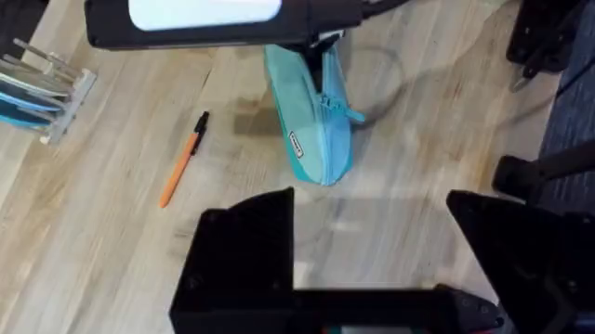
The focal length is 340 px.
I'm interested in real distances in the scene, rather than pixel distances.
Q1. Quick check: how far is pixel (482,290) from pixel (135,106)? Tell me briefly.
A1. Best guess: 0.524 metres.

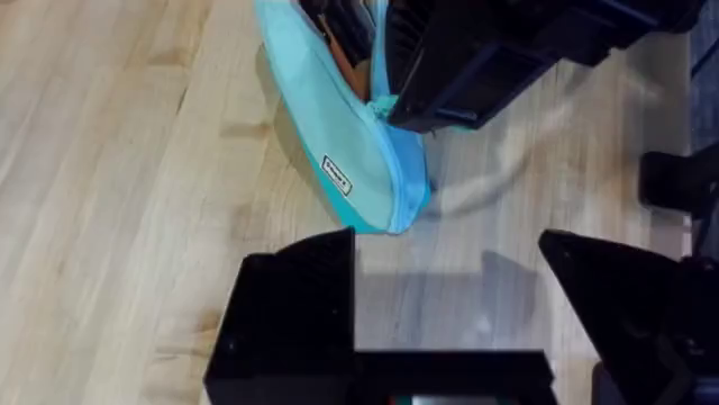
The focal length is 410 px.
Q2. Quick check: how far is pixel (495,311) from pixel (208,92)? Tell me briefly.
A2. Best guess: 0.316 metres.

